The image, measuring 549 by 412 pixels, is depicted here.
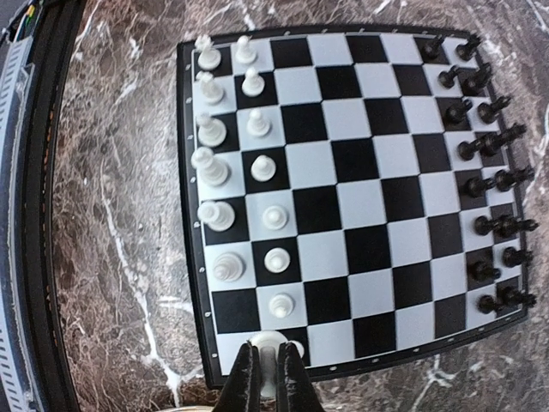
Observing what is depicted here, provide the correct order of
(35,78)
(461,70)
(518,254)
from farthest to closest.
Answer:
1. (35,78)
2. (461,70)
3. (518,254)

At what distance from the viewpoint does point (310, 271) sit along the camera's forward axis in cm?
19.3

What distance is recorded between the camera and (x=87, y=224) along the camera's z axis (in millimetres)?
221

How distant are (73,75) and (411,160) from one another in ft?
1.07

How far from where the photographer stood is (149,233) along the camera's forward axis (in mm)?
218

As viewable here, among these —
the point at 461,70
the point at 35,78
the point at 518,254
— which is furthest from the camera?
the point at 35,78

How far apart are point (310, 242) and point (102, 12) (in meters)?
0.33

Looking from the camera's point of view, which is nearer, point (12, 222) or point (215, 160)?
point (215, 160)

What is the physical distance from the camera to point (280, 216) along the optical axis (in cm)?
19.3

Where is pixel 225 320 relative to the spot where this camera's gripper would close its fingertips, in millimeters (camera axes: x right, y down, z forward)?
(-29, 27, 99)

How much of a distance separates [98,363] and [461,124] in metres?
0.37

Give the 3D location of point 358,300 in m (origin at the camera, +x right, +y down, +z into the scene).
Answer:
(0.063, 0.065, 0.189)

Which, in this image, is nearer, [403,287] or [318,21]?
[403,287]

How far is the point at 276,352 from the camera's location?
90mm

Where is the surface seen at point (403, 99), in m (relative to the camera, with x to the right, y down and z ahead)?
(0.107, -0.084, 0.203)

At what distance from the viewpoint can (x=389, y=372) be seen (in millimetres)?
198

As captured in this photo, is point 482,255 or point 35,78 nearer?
point 482,255

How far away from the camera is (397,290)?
0.19 meters

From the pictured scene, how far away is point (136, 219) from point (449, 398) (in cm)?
31.5

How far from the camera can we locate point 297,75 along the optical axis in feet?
0.68

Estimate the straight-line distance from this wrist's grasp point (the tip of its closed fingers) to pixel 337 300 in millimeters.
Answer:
109

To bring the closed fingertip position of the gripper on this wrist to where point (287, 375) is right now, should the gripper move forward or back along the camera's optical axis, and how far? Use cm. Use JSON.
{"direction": "back", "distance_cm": 2.2}

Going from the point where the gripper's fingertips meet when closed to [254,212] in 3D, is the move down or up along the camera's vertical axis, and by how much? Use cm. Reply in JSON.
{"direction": "up", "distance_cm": 4.8}

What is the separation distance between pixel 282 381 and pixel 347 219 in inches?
5.50

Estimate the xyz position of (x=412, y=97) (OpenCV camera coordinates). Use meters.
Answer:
(0.115, -0.086, 0.203)

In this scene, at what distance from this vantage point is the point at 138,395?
20.3 cm
